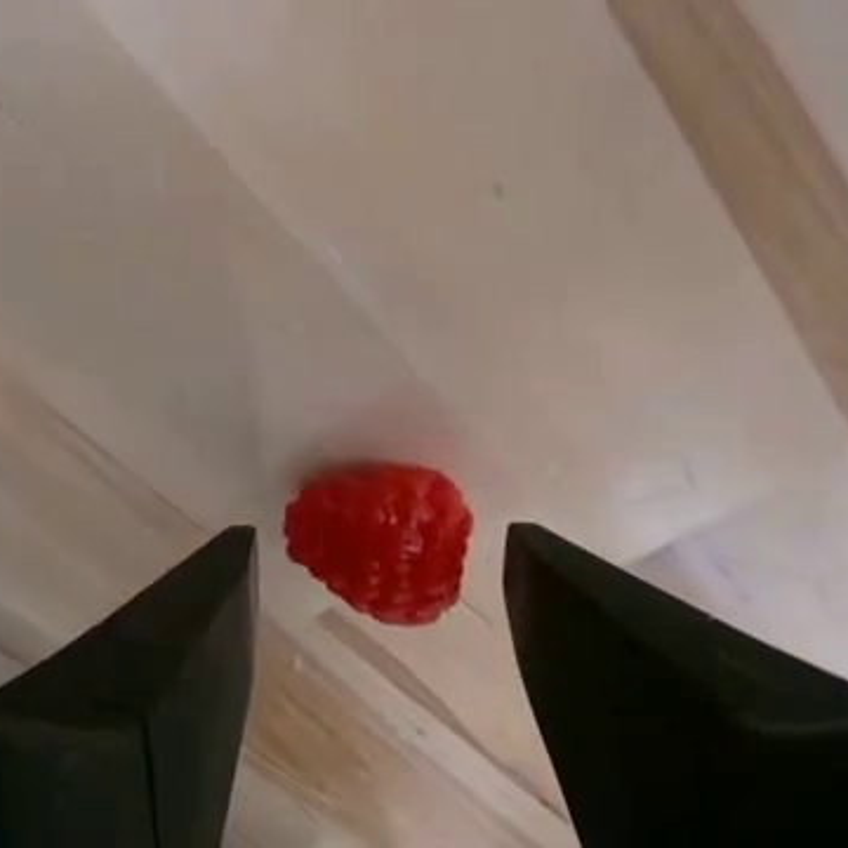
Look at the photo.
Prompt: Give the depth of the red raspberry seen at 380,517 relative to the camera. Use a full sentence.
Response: The distance from the camera to the red raspberry seen at 380,517 is 10.9 centimetres.

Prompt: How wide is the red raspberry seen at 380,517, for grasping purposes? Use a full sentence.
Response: In reality, the red raspberry seen at 380,517 is 2.7 centimetres wide.

